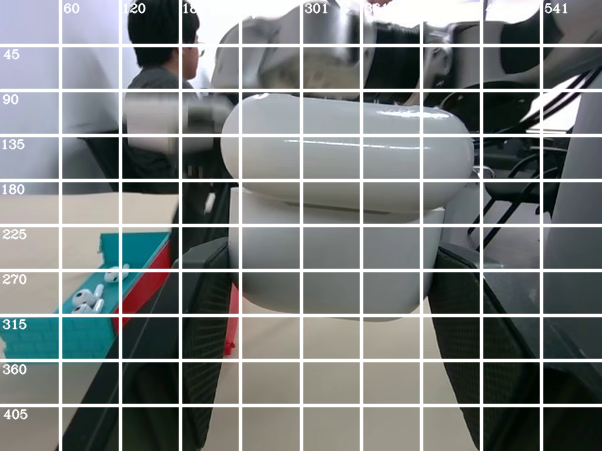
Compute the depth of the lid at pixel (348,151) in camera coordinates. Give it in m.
0.073 m.

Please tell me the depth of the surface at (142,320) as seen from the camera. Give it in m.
0.064 m.

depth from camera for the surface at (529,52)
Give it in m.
0.240 m.

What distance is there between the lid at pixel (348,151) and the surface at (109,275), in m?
0.357 m.

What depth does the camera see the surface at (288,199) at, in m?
0.081 m.

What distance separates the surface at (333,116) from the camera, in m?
0.076 m.

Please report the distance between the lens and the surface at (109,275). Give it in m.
0.365 m.

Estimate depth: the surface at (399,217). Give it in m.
0.081 m.

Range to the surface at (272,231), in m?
0.084 m.

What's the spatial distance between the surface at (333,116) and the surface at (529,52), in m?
0.236 m.

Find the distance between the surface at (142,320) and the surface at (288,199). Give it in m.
0.037 m.

